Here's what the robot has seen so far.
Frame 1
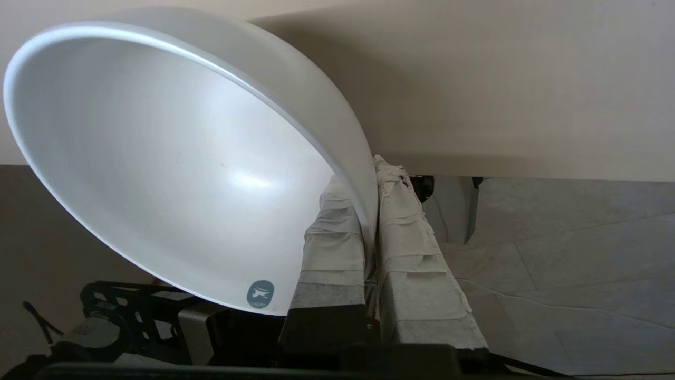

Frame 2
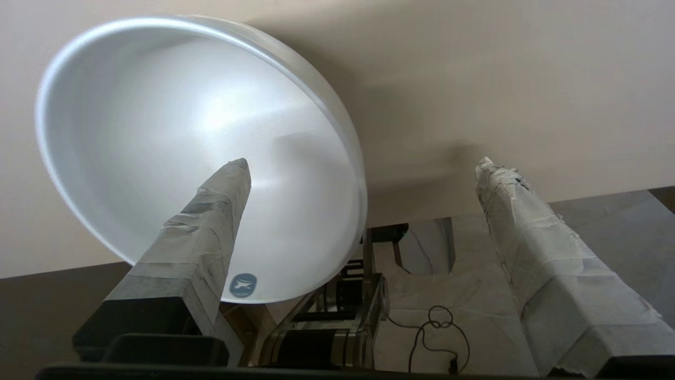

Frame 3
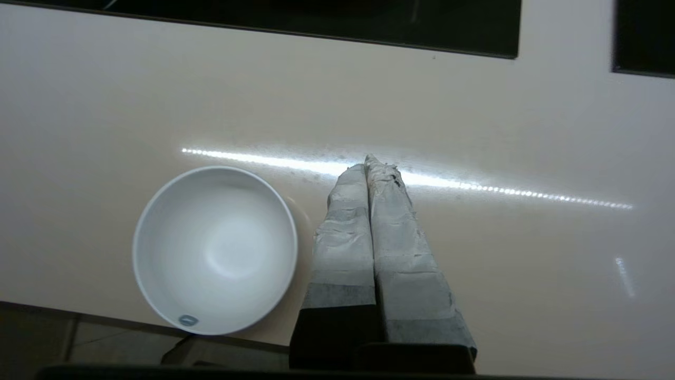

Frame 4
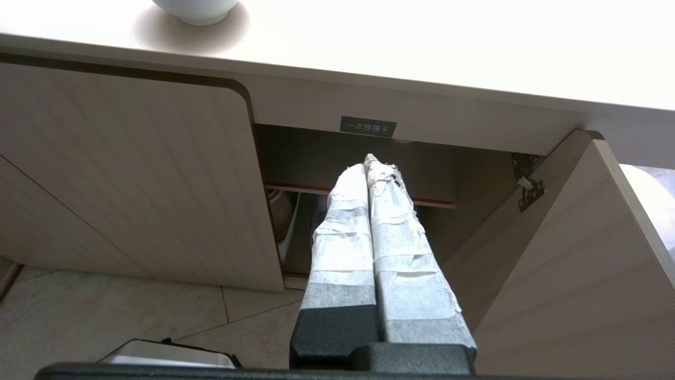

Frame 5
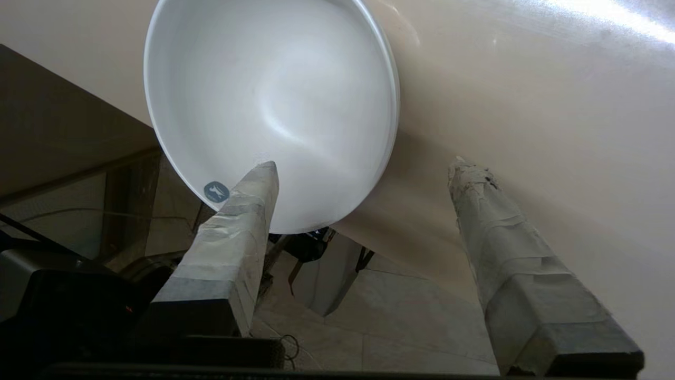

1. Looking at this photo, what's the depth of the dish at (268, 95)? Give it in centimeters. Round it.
17
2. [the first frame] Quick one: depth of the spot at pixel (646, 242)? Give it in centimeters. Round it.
122
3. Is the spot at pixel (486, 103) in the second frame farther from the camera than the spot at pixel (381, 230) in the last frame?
No.
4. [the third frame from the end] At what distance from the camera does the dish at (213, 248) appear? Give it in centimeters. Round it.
28
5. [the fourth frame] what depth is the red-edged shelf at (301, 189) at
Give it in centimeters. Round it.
76
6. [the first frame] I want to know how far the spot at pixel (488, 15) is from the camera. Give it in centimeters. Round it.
12
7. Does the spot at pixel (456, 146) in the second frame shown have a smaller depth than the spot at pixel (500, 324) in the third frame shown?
Yes.
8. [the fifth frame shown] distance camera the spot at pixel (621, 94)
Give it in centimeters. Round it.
15
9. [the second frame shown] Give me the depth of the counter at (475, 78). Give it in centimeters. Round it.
14
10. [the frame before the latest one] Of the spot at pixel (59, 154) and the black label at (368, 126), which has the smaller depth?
black label at (368, 126)
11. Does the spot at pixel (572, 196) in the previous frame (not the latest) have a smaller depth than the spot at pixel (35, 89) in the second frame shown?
No.
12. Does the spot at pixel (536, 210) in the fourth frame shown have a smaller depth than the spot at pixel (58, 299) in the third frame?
No.
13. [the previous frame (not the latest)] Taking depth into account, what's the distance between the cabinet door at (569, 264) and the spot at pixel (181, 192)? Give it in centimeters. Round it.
58
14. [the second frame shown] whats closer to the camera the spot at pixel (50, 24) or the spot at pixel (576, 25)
spot at pixel (576, 25)
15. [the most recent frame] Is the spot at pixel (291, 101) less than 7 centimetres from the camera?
No.
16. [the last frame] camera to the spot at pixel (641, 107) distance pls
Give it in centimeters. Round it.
15
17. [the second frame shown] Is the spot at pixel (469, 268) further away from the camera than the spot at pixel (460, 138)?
Yes.
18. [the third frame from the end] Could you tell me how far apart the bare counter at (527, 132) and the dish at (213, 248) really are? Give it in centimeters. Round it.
29
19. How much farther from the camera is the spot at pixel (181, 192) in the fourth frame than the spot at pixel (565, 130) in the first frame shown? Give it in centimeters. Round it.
43
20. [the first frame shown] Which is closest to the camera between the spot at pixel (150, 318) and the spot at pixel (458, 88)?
spot at pixel (458, 88)
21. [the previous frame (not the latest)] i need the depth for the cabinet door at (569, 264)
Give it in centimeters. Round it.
41
